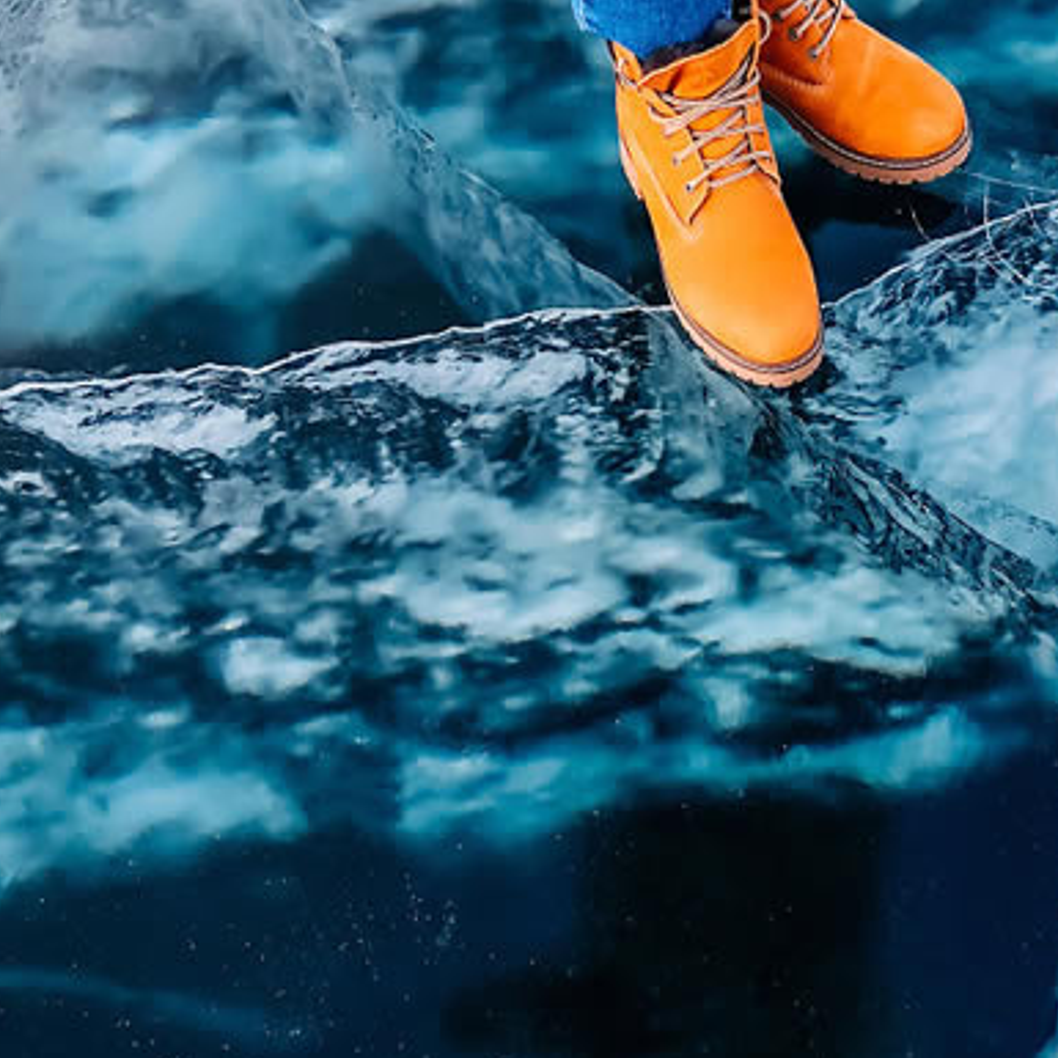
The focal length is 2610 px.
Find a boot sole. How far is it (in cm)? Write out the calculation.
Location: (726, 353)
Edge pixels: (622, 141), (781, 386)
Size in pixels = sqrt((781 - 622)^2 + (386 - 141)^2) = 292 px
True size ≈ 20.5 cm
Depth = focal length * true size / size in pixels = 2610 * 20.5 / 292 = 183.2 cm
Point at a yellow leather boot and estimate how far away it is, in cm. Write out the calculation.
Location: (721, 207)
Edge pixels: (674, 59), (776, 386)
Size in pixels = sqrt((776 - 674)^2 + (386 - 59)^2) = 343 px
True size ≈ 24.0 cm
Depth = focal length * true size / size in pixels = 2610 * 24.0 / 343 = 182.6 cm
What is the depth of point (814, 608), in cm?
176.3
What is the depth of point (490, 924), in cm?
164.2
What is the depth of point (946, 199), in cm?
197.9
